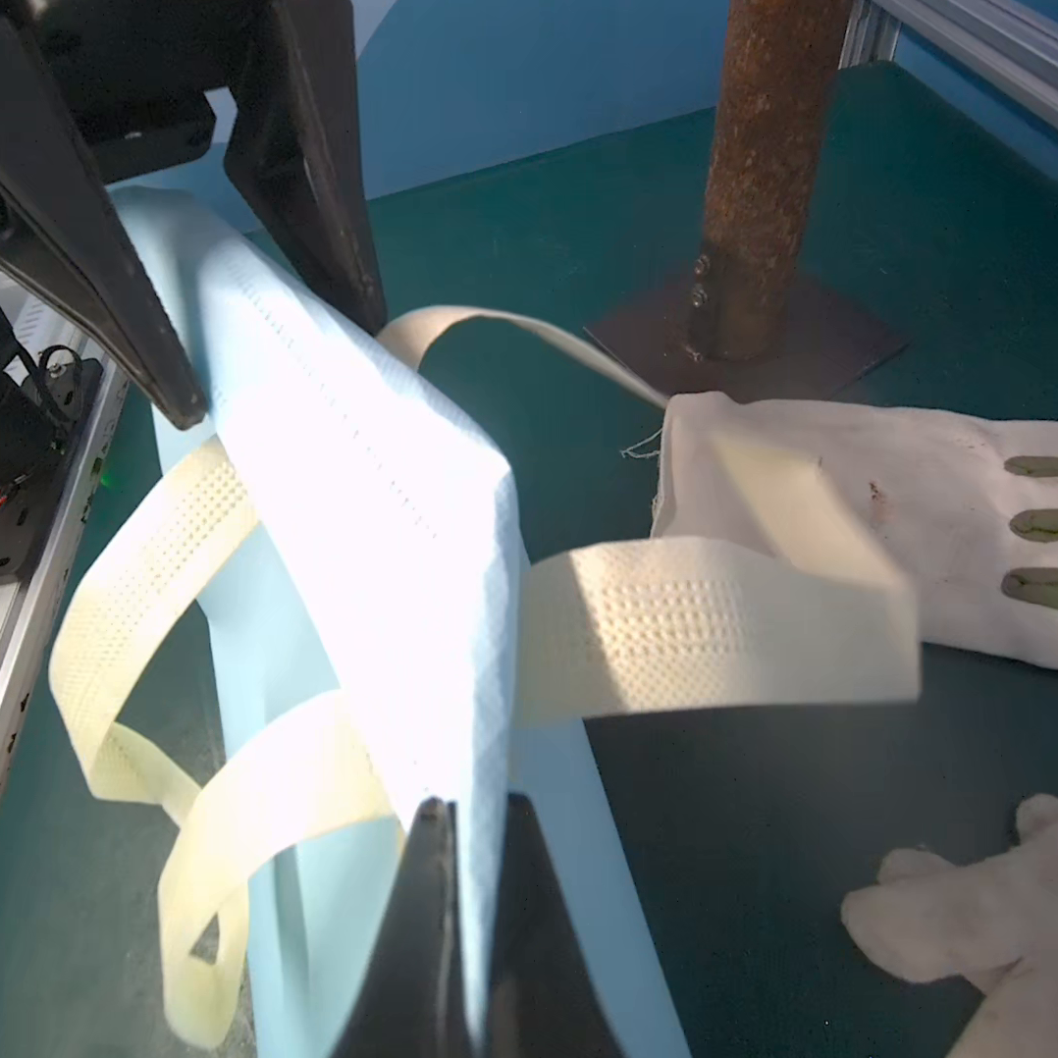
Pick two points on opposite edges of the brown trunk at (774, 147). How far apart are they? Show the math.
Physical span ≈ 5.1 cm
Opposite edges: (713, 139), (818, 153)
Span in pixels = √((818 - 713)² + (153 - 139)²) = 106 px
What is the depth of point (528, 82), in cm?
62.4
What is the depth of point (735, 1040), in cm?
24.1
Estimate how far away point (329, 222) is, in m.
0.169
